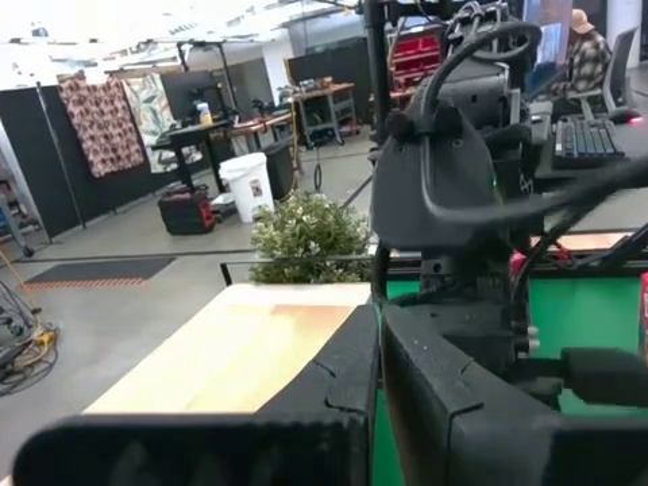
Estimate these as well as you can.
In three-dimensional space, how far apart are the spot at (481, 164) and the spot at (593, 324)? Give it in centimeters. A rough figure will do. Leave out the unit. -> 48
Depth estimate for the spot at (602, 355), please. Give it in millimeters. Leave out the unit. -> 225
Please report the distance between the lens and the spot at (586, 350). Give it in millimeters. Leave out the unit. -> 231
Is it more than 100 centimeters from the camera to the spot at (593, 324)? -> nope
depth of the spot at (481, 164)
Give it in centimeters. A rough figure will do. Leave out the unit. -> 20
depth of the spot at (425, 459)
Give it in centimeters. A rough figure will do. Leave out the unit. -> 7
